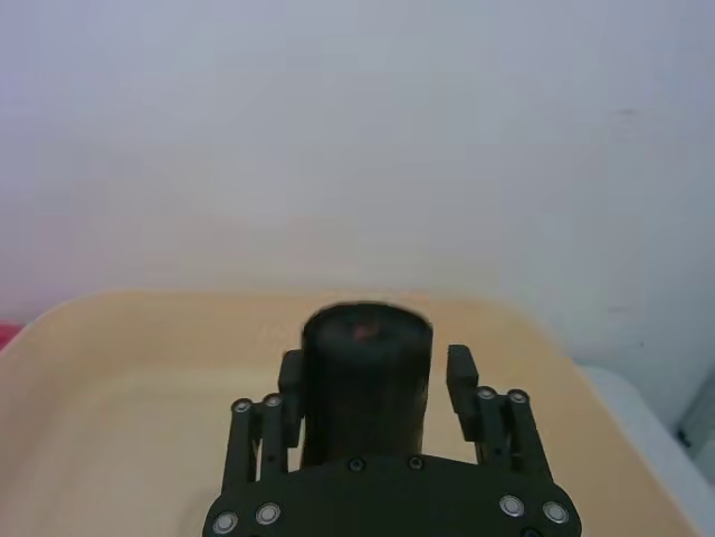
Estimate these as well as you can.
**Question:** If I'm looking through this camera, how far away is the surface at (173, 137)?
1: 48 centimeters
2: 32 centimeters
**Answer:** 2

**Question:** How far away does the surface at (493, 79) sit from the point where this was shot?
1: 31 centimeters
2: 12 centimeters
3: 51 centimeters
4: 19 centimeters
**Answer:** 1

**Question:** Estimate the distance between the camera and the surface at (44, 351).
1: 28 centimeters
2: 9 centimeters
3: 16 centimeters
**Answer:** 1

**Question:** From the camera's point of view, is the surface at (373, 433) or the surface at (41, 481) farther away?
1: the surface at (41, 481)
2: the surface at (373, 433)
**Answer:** 1

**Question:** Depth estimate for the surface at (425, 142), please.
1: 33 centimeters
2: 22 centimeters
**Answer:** 1

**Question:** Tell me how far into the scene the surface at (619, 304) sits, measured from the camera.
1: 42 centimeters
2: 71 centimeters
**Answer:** 1

